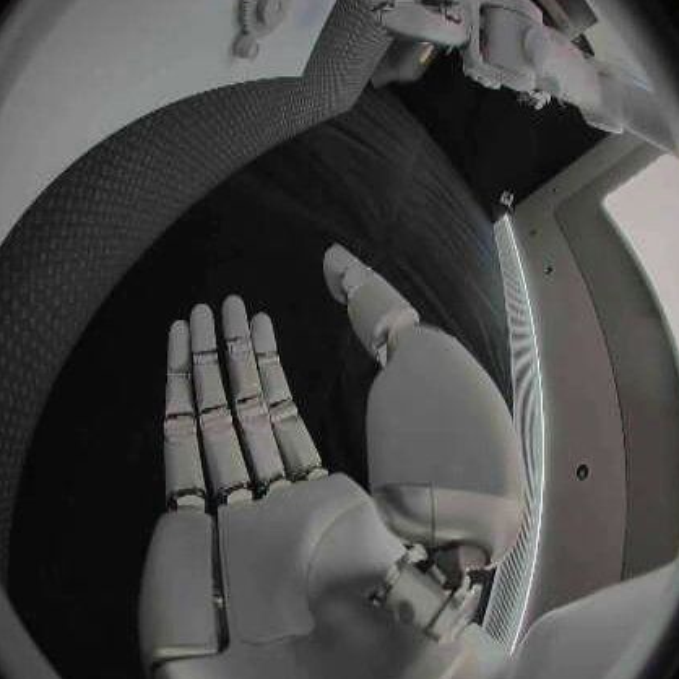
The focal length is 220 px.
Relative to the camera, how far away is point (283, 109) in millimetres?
282

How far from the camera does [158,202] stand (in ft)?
0.561

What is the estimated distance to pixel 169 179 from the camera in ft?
0.553

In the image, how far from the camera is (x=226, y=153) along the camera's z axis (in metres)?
0.235

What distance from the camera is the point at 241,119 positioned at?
213 millimetres

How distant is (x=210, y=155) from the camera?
0.207m

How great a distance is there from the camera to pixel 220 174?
254 millimetres
